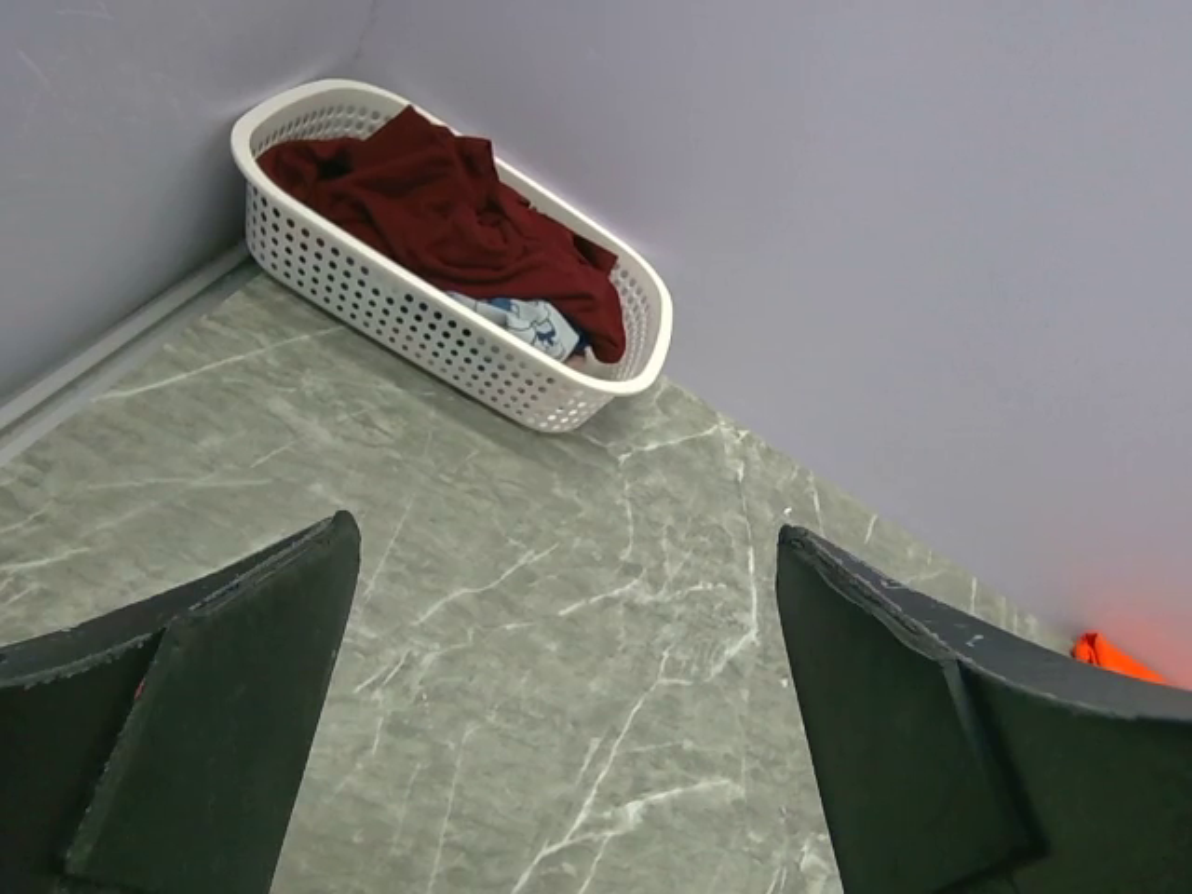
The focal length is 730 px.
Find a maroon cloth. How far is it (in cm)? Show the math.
Pixel: (416, 190)
Edges: (339, 139), (621, 310)
Size in the image = sqrt((621 - 339)^2 + (310 - 139)^2) = 330 px
Physical size: about 26.1 cm
Distance = focal length * physical size / size in the image = 730 * 26.1 / 330 = 57.7 cm
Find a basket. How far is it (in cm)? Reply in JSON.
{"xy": [341, 274], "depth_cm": 51.3}
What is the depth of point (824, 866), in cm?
47.4
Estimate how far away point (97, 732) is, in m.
0.07
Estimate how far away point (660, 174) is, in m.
0.65
